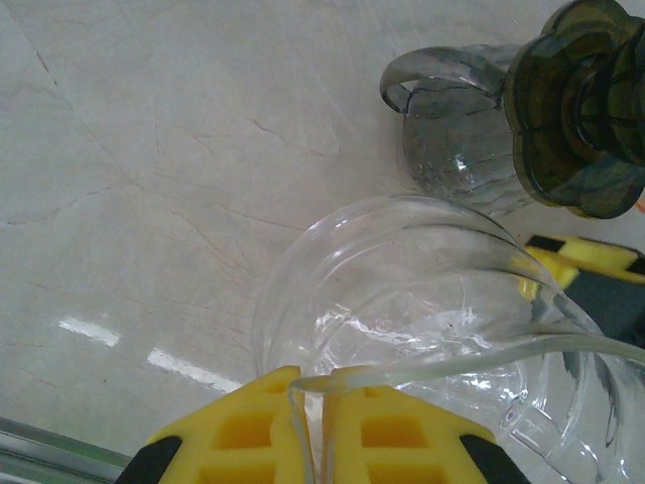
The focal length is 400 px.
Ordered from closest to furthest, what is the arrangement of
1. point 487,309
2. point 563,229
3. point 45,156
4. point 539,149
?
point 487,309 < point 539,149 < point 45,156 < point 563,229

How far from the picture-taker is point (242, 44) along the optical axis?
22.8 centimetres

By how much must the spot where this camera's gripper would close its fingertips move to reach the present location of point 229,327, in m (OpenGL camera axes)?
(-0.055, -0.016, -0.151)

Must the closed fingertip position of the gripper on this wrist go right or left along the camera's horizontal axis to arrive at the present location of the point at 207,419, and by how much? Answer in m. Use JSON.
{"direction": "left", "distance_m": 0.020}

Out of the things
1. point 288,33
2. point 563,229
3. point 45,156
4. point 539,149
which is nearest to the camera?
point 539,149

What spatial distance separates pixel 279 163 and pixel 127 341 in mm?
138

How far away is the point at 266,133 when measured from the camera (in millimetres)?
237

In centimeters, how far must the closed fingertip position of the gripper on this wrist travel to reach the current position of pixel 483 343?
4.2

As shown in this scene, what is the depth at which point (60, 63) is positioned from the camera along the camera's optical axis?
0.675 ft

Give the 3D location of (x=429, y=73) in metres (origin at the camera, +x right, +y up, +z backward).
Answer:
(0.053, 0.080, -0.184)

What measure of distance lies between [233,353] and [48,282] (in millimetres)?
110

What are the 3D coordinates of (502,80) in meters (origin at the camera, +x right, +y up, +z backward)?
(0.081, 0.071, -0.172)

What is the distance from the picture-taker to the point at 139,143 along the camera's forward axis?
22.0 cm

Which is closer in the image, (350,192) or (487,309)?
(487,309)

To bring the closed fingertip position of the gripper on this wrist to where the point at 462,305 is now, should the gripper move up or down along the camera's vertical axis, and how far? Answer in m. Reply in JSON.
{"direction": "up", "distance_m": 0.019}

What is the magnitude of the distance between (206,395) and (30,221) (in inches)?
5.52

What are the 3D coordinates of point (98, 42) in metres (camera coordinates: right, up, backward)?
(-0.117, 0.107, -0.209)

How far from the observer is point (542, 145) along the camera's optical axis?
0.559 ft

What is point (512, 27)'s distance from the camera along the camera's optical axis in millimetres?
273

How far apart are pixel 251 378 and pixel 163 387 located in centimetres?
5.3

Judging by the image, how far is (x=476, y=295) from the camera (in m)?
0.10

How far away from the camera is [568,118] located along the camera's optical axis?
0.17 meters

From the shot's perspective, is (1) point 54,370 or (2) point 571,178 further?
(1) point 54,370

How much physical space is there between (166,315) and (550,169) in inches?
8.44

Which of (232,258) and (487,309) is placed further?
(232,258)

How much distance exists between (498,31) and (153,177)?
0.25 metres

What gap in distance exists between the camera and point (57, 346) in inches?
8.65
